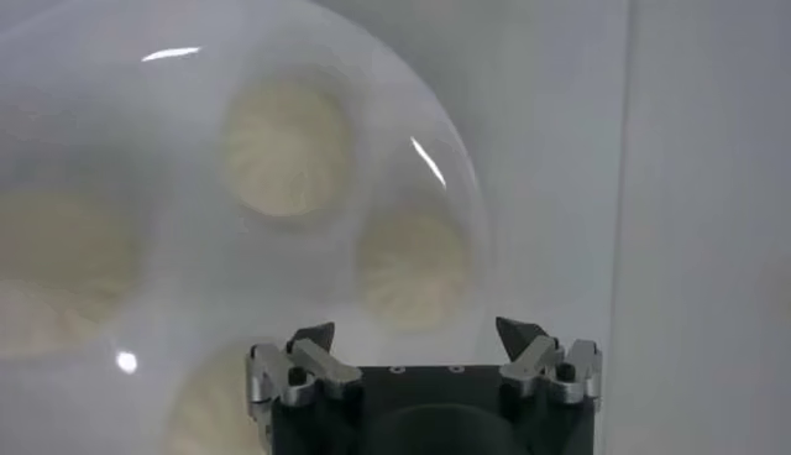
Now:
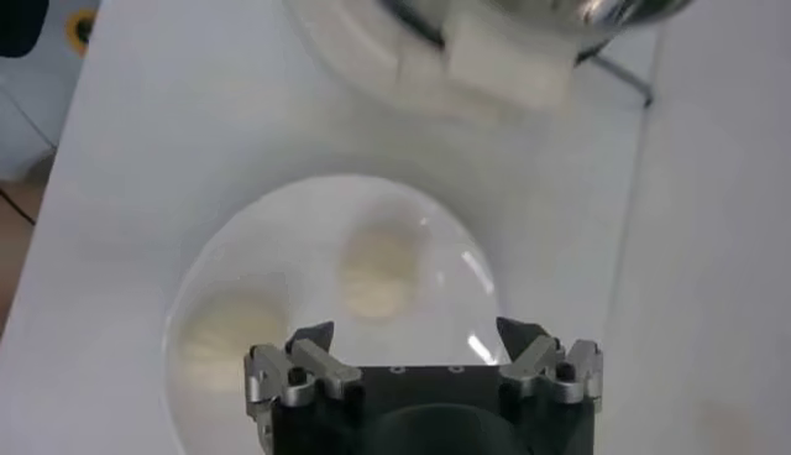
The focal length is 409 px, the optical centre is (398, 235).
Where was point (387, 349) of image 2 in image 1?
[320, 263]
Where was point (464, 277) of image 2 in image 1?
[421, 146]
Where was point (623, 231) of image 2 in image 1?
[625, 87]
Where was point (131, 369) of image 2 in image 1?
out of view
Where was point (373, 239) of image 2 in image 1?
[272, 94]
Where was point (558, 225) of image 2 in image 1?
[542, 78]
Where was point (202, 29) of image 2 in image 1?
out of view
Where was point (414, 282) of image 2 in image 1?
[348, 160]
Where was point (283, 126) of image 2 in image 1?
out of view
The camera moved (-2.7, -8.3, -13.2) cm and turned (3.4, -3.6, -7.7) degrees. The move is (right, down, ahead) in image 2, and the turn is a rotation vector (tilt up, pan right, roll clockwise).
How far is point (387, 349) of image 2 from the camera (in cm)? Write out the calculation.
Same point in image 1: (320, 263)
Lens distortion: small
Corrected for the turn = (320, 263) rotated by (-3.4, 3.6, 7.7) degrees = (341, 278)
Disparity in y = 278 - 349 = -71 px
Pixels from centre = 278 - 235 = 43 px
Depth = (focal length * move down - pixels from centre * move ahead) / disparity = (409 * (-8.3) - 43 * (-13.2)) / (-71) = (-3394.7 - (-567.6)) / (-71) = -2827.1 / (-71) = 39.8 cm
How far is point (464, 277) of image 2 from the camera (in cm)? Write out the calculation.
Same point in image 1: (421, 146)
Lens distortion: small
Corrected for the turn = (421, 146) rotated by (-3.4, 3.6, 7.7) degrees = (457, 176)
Disparity in y = 176 - 277 = -101 px
Pixels from centre = 176 - 235 = -59 px
Depth = (focal length * move down - pixels from centre * move ahead) / disparity = (409 * (-8.3) - (-59) * (-13.2)) / (-101) = (-3394.7 - 778.8) / (-101) = -4173.5 / (-101) = 41.3 cm
